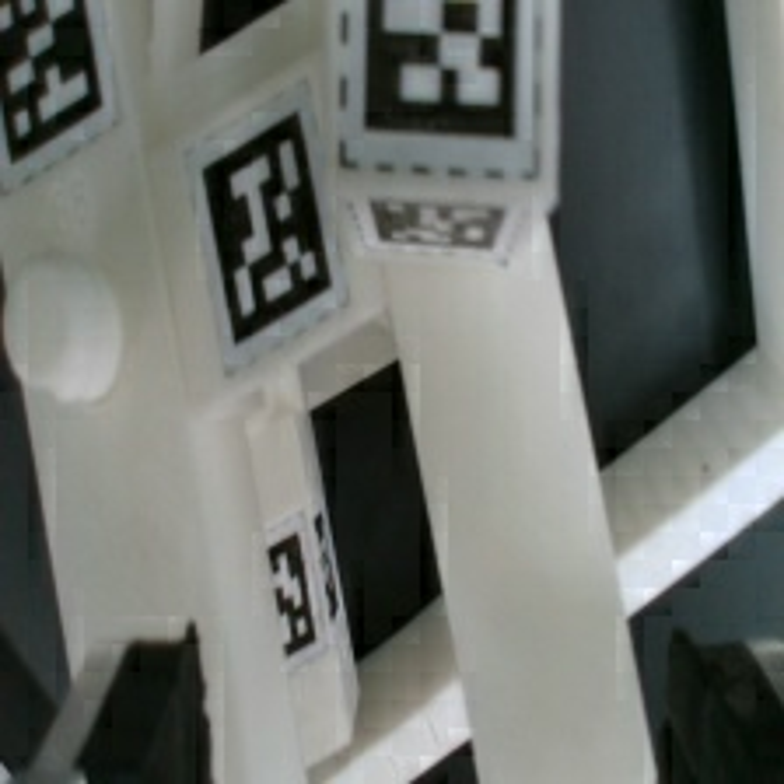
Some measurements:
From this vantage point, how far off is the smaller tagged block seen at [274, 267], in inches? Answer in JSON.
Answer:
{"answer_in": 4.1}
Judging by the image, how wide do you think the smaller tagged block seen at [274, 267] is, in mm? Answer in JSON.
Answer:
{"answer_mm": 23}
